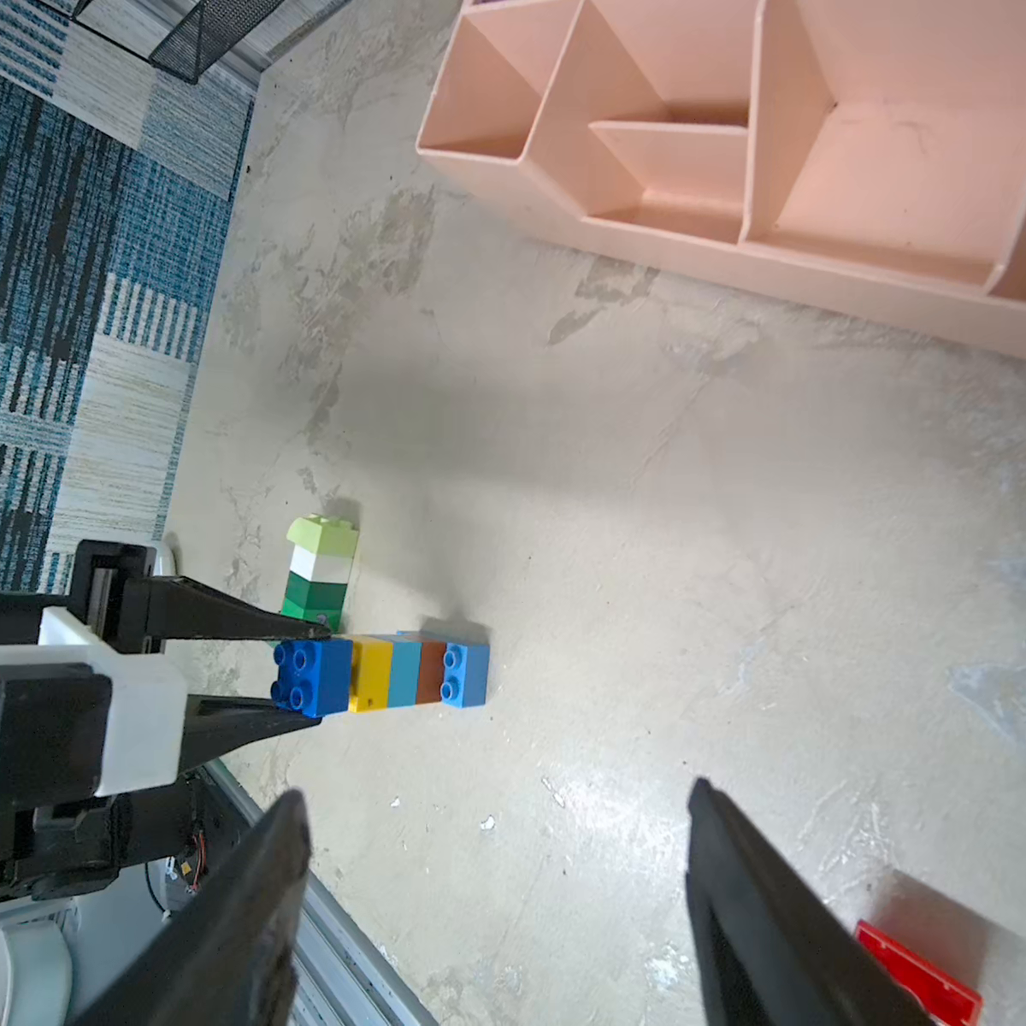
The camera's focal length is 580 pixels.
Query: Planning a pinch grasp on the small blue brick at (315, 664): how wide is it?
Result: ~0.03 meters
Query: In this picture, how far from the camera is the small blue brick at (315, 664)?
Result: ~0.26 meters
